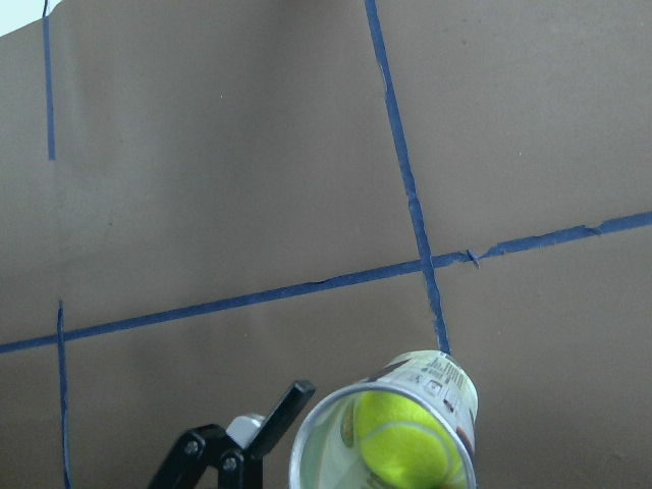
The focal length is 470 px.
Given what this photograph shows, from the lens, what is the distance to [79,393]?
0.497m

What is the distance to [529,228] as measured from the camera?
38.3 centimetres

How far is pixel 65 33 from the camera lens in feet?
1.908

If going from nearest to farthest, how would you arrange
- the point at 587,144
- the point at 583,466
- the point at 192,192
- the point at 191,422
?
the point at 583,466 < the point at 587,144 < the point at 191,422 < the point at 192,192

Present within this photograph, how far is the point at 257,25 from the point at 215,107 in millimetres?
96

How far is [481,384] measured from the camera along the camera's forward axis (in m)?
0.378

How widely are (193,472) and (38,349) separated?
44.6 cm

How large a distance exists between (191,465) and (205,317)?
0.985 ft

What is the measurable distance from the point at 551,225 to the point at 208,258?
31.5 centimetres

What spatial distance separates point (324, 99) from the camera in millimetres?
458

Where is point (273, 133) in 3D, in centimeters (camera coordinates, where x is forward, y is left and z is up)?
(47.0, 5.4, 10.9)

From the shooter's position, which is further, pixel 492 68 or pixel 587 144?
pixel 492 68

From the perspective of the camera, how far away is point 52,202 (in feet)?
1.797

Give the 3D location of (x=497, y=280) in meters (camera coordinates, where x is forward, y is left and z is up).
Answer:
(0.385, -0.139, -0.031)

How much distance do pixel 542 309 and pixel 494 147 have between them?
0.140 meters

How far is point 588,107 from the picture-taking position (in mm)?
382

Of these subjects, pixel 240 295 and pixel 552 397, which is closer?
pixel 552 397

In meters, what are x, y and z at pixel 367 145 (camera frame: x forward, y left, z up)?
(0.437, -0.037, 0.091)

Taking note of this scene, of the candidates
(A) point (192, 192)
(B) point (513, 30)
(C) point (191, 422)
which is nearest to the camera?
(B) point (513, 30)

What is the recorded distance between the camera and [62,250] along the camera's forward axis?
53.3cm

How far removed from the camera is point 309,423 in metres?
0.218

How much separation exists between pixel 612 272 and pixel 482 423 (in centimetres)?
15.4

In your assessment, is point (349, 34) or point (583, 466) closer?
point (583, 466)
